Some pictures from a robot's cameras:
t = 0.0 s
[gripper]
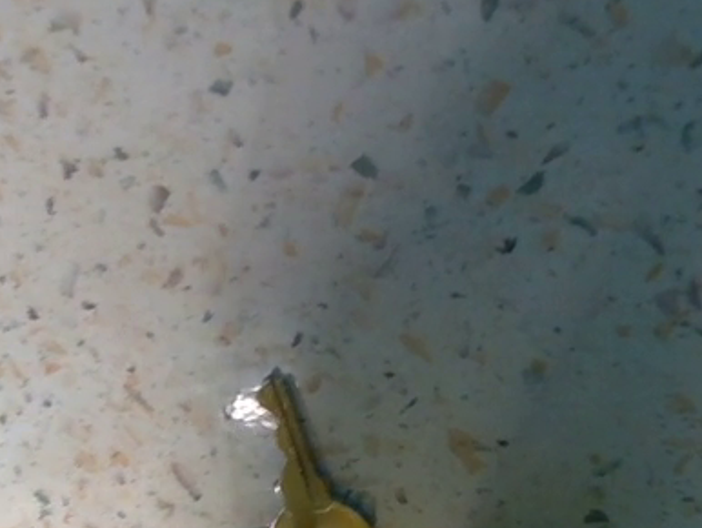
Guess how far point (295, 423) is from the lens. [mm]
88 millimeters.
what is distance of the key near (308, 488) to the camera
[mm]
89 millimeters.
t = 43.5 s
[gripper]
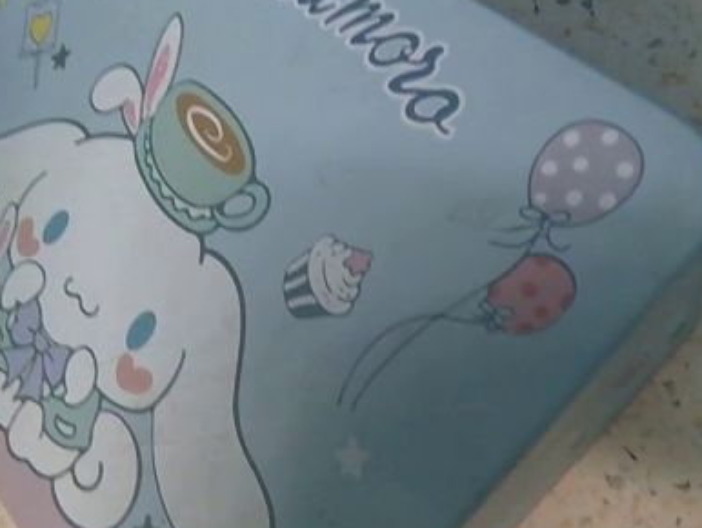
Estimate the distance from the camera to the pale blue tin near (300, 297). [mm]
121 millimeters.
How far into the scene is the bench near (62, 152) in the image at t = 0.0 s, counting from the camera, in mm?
88 millimeters.
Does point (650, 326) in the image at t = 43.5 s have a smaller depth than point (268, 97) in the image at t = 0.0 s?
No.
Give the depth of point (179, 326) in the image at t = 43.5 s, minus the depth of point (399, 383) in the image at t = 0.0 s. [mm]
48 millimeters.
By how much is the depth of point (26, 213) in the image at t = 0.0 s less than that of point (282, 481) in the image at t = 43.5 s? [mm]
20 millimeters.
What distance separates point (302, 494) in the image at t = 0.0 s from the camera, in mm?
89 millimeters.
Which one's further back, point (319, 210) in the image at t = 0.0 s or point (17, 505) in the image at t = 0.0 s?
Point (17, 505) in the image at t = 0.0 s.
